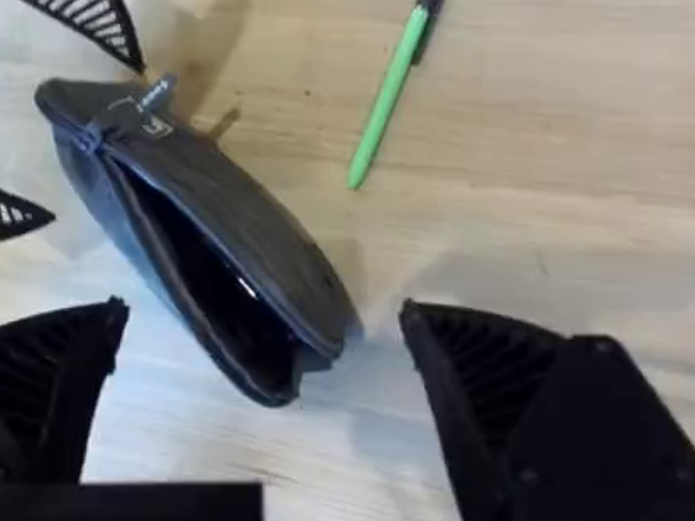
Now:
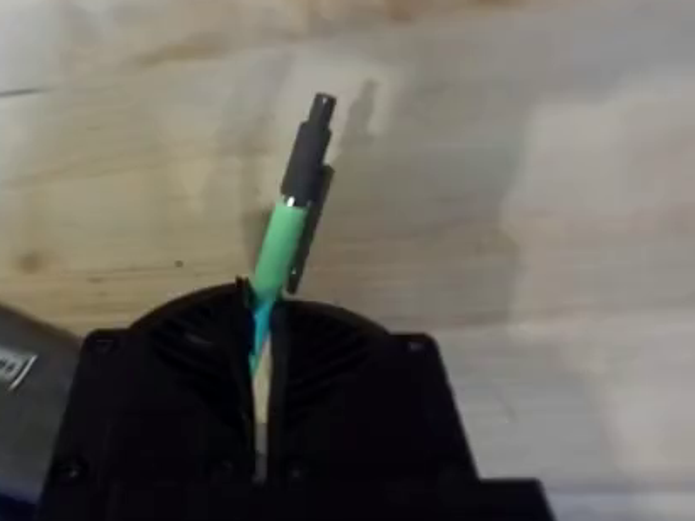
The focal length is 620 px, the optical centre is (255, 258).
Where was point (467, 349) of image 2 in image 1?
[520, 211]
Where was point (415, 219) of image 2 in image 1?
[505, 95]
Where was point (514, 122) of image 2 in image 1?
[603, 36]
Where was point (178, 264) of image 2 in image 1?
[306, 93]
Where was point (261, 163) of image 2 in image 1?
[397, 28]
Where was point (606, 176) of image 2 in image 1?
[667, 93]
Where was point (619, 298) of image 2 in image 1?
[657, 195]
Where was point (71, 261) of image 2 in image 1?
[226, 75]
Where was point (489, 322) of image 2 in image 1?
[544, 192]
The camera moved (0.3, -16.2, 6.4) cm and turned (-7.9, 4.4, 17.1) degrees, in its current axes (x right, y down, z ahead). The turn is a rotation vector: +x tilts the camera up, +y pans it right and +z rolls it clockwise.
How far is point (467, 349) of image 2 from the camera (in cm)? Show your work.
In image 1: (520, 211)
Lens distortion: small
Without the rotation = (520, 211) rotated by (7.9, -4.4, -17.1) degrees = (435, 58)
Disparity in y = 58 - 349 = -291 px
Pixels from centre = 58 - 258 = -200 px
Depth = (focal length · move down - pixels from centre · move ahead) / disparity = (620 · (-16.2) - (-200) · 6.4) / (-291) = (-10044 - (-1280)) / (-291) = -8764 / (-291) = 30.1 cm
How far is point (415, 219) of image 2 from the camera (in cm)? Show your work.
In image 1: (505, 95)
Lens distortion: small
Without the rotation = (505, 95) rotated by (7.9, -4.4, -17.1) degrees = (391, -57)
Disparity in y = -57 - 219 = -276 px
Pixels from centre = -57 - 258 = -315 px
Depth = (focal length · move down - pixels from centre · move ahead) / disparity = (620 · (-16.2) - (-315) · 6.4) / (-276) = (-10044 - (-2016)) / (-276) = -8028 / (-276) = 29.1 cm
